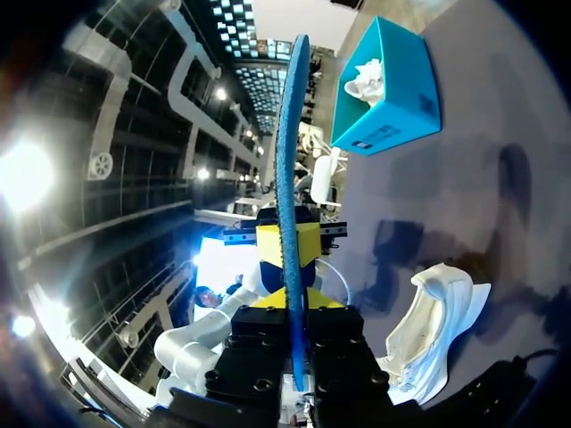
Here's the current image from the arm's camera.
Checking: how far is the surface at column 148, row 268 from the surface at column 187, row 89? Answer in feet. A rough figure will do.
18 feet

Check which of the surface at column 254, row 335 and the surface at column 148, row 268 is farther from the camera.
the surface at column 148, row 268

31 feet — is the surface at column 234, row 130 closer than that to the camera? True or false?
true

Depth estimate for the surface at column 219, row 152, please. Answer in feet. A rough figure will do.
21 feet

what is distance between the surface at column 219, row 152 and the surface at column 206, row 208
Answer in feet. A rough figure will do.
7 feet

